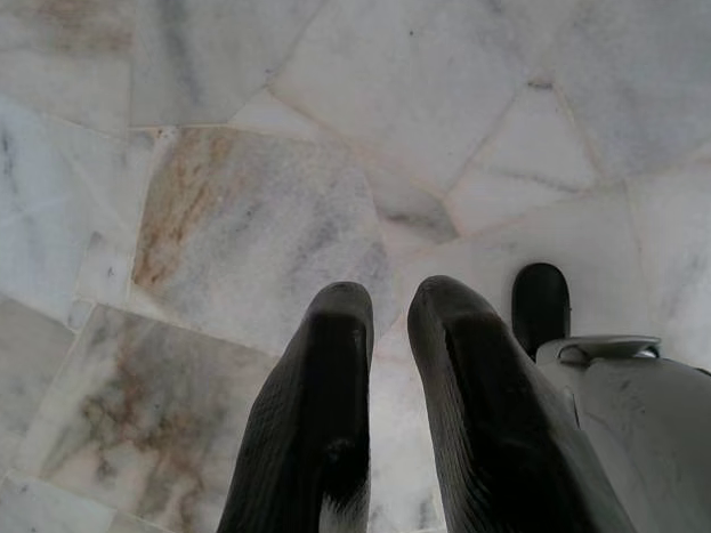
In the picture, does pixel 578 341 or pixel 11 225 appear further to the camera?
pixel 11 225

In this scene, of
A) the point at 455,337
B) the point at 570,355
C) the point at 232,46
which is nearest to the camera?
the point at 455,337

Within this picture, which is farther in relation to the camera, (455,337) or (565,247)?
(565,247)

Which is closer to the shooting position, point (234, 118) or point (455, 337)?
point (455, 337)

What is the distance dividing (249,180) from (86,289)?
341 millimetres

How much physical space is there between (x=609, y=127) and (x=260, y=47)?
0.507m

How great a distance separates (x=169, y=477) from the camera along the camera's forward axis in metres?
0.751

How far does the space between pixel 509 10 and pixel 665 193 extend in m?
0.320

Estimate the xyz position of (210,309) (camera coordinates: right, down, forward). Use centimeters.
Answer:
(-22.6, 6.8, 72.9)

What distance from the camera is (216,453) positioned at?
0.733 metres

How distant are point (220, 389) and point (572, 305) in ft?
1.743

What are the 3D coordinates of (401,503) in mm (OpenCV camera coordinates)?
(66, 343, 670)

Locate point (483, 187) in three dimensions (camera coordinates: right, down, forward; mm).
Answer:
(176, -108, 638)

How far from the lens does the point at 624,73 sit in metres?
0.601

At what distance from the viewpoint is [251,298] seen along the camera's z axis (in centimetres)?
71.3

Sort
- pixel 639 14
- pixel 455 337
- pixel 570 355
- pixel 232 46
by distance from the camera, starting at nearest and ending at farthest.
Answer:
pixel 455 337 → pixel 570 355 → pixel 639 14 → pixel 232 46

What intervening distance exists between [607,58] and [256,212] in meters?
0.528

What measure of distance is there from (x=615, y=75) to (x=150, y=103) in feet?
2.239

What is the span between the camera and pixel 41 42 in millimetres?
799

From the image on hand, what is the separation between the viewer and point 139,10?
744mm

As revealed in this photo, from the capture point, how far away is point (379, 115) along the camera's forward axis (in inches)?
26.17

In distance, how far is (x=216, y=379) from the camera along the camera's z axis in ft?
2.396

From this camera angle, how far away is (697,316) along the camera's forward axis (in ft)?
1.946
